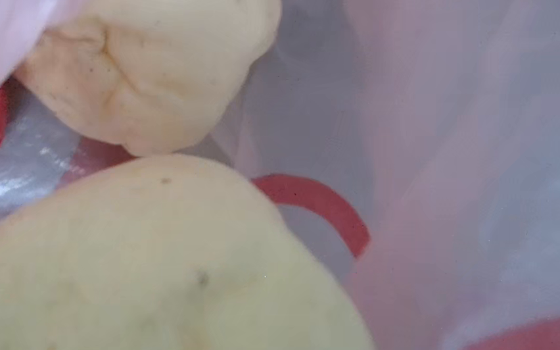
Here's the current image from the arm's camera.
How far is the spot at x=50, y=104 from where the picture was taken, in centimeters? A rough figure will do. About 11cm from the camera.
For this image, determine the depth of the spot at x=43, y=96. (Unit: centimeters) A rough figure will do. Close to 10cm.
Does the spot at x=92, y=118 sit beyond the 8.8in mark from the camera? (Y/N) N
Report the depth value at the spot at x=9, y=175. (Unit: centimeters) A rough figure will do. Estimated at 14cm.
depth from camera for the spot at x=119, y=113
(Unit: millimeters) 105mm or so.
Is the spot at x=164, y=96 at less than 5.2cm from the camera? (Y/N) N
